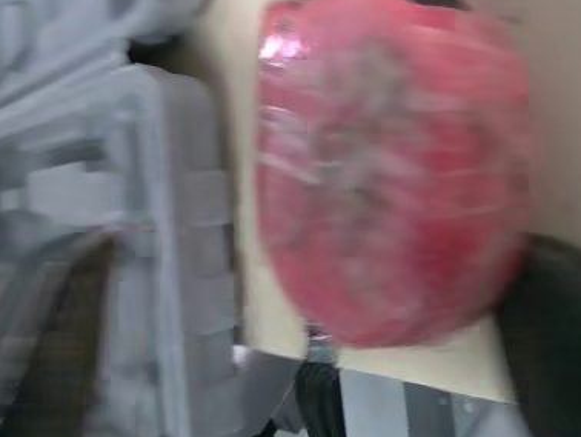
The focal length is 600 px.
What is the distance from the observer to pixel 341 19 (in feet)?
0.290

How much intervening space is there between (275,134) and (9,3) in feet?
0.636

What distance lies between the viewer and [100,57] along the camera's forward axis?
16.3 centimetres

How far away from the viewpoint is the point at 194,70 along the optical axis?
0.526 feet

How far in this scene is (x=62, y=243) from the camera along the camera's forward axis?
8.7 cm

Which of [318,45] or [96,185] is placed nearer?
[318,45]

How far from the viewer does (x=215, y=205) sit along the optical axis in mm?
148

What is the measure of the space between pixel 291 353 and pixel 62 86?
0.360 feet

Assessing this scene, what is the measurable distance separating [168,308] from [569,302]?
0.301 feet

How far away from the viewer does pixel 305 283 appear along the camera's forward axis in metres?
0.096

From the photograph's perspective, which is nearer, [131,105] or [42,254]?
[42,254]

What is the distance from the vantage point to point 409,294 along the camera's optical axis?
0.081 m

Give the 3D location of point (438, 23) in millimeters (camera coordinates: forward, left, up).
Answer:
(83, -20, 26)

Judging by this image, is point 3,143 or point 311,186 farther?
point 3,143

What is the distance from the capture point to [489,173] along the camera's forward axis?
3.11 inches

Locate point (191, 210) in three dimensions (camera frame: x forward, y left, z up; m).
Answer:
(0.143, 0.024, 0.002)

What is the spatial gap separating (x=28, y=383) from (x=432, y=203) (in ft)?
0.171

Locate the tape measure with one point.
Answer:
(386,153)
